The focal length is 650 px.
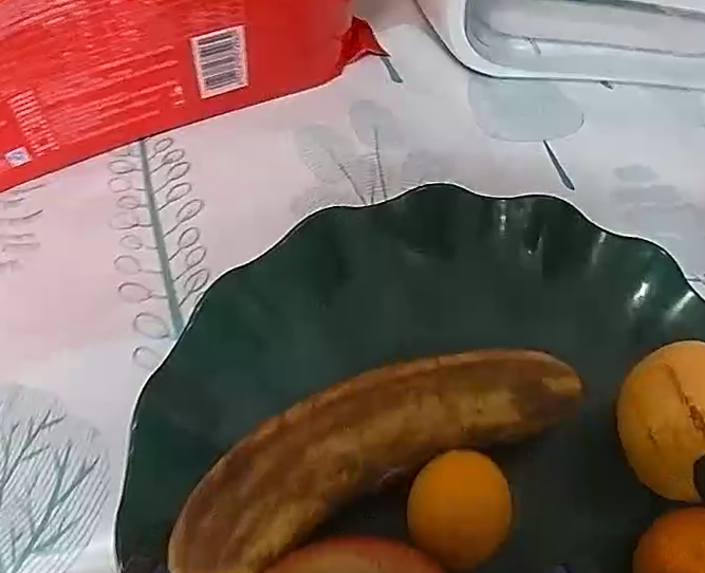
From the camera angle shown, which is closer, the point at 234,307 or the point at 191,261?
the point at 234,307

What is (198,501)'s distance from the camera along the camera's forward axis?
176mm

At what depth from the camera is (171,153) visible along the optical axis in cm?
29.0

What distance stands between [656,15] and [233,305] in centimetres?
25.6

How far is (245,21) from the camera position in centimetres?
25.5

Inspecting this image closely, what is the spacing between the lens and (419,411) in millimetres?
187

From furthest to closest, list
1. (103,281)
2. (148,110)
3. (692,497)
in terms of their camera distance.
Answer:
(148,110) > (103,281) > (692,497)

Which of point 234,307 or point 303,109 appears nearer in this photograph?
point 234,307

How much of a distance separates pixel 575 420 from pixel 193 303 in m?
0.149

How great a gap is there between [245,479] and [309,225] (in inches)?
3.81

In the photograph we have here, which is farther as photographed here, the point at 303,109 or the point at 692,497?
the point at 303,109

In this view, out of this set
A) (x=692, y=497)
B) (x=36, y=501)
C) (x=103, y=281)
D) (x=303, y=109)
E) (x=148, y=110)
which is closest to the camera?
(x=692, y=497)

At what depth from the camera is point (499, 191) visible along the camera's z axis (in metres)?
0.281

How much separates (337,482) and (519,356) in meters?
0.069

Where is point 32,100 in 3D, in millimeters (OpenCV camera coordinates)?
(-131, -82, 240)

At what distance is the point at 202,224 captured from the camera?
0.881ft

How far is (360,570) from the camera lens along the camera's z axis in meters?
0.148

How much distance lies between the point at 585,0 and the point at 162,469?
0.278 m

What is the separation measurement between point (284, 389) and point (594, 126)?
21.1 centimetres

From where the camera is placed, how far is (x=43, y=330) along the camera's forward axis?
240 millimetres

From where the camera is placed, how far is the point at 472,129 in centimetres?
30.2

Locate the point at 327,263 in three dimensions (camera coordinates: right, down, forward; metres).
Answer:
(-0.009, -0.008, 0.232)

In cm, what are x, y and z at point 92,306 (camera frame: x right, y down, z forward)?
(-10.4, 0.5, 24.6)
